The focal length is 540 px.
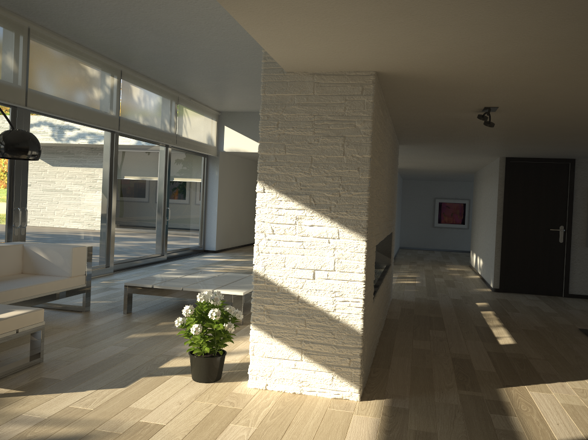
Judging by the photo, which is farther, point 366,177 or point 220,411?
point 366,177

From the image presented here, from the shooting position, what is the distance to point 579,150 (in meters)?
6.51

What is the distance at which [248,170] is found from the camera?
44.2 feet

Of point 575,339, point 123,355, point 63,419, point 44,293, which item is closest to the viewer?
point 63,419

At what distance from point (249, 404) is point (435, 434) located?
1029 millimetres

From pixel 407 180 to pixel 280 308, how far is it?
12.3 meters

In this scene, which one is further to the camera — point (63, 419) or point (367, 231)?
point (367, 231)

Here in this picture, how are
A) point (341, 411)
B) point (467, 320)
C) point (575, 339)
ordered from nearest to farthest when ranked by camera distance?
point (341, 411)
point (575, 339)
point (467, 320)

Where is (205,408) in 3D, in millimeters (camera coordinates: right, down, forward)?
(-489, 1043, 2985)

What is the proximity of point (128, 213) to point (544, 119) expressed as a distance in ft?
20.5

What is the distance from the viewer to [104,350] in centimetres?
401

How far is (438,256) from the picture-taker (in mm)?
13192

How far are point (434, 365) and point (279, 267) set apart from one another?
5.08ft

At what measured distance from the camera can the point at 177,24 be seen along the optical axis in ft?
19.1

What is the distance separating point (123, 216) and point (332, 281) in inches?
232

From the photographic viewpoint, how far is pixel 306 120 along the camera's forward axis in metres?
3.22

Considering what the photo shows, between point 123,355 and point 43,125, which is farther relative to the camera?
point 43,125

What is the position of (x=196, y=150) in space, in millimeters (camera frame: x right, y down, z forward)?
(-1908, -1366, 10474)

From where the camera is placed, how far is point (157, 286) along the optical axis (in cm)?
518

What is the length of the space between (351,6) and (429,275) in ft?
25.3

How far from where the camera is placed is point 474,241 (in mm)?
10538

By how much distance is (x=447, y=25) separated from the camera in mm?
2286

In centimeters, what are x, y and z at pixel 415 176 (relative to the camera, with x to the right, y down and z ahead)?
(306, -109, 1341)
